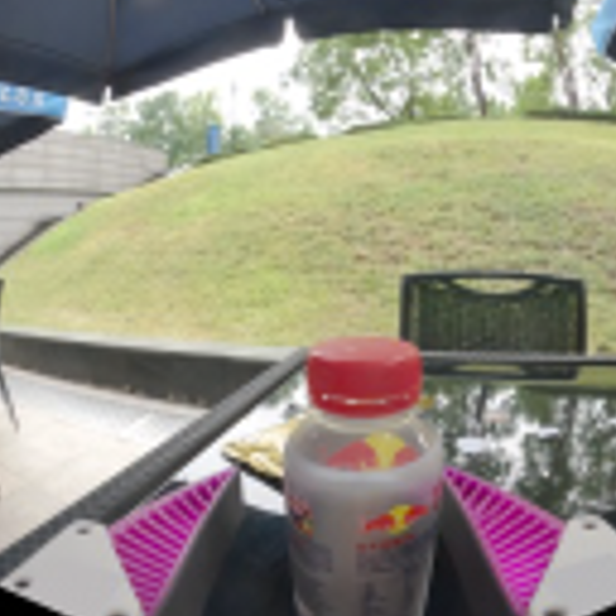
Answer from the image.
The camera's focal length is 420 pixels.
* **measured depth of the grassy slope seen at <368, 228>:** 12.5 ft
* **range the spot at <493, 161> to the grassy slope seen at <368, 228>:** 5.4 ft
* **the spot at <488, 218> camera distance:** 11.4 ft
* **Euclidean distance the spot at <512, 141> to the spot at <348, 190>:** 6.6 ft
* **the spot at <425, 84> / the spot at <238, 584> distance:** 17.1 ft
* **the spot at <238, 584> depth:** 0.8 ft
